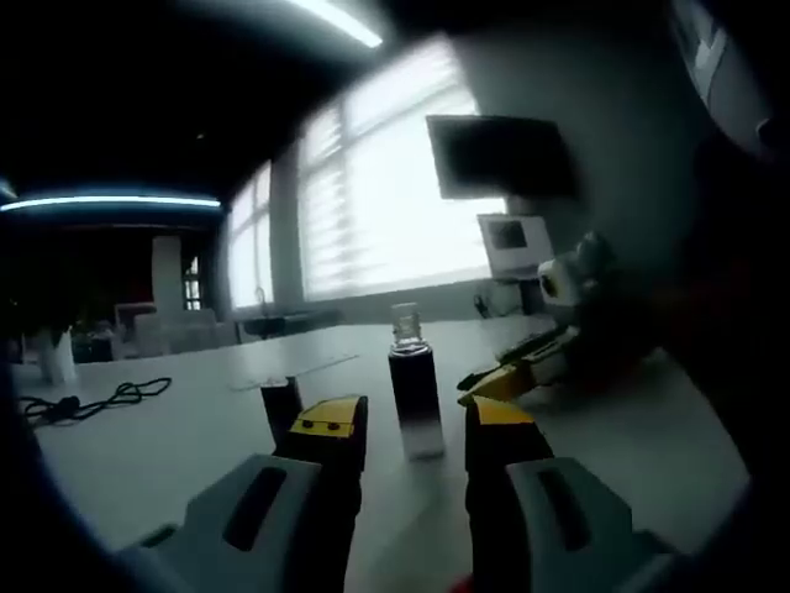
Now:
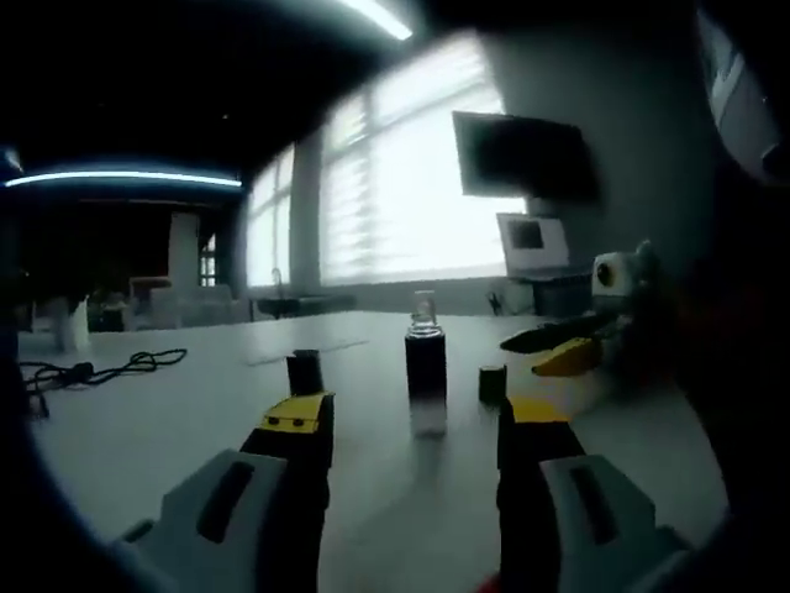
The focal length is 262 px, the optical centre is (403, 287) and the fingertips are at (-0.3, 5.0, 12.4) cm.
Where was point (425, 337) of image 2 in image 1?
[410, 355]
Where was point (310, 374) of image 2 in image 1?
[292, 403]
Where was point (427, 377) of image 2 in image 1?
[416, 397]
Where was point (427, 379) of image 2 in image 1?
[416, 400]
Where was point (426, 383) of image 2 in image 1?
[415, 404]
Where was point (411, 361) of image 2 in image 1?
[397, 381]
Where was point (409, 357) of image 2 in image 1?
[395, 378]
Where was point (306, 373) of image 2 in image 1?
[285, 402]
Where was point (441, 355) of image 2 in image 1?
[429, 372]
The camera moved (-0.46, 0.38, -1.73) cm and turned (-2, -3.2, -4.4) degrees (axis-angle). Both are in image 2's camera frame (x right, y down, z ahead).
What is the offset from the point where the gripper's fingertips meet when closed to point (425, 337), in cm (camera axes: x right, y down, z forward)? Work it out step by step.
Same point in image 1: (410, 355)
Lens distortion: small
With the camera's turn undone = (410, 355) rotated by (2, 3.2, 4.4) degrees = (420, 346)
Shift in y = 346 − 337 = 9 px, too small to triangulate
Depth ≈ 18.9 cm
Right of the camera = (x − centre x) × depth ÷ focal length = (425 − 403) × 18.9 ÷ 262 = 1.6 cm
Down from the camera = (y − centre y) × depth ÷ focal length = (337 − 287) × 18.9 ÷ 262 = 3.6 cm
Offset = (right, down, depth) − fingertips = (1.6, 3.6, 18.9) − (-0.3, 5.0, 12.4) = (1.9, -1.4, 6.5) cm
Is that point where the fingertips would close? no
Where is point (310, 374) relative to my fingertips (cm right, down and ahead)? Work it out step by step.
Same point in image 1: (292, 403)
Lens distortion: too large to triangulate
Depth ≈ 17.5 cm
Right of the camera ≈ -6.8 cm
Down from the camera ≈ 6.3 cm
Offset = (right, down, depth) − fingertips = (-6.8, 6.3, 17.5) − (-0.3, 5.0, 12.4) = (-6.5, 1.3, 5.1) cm
Is that point where the fingertips would close? no
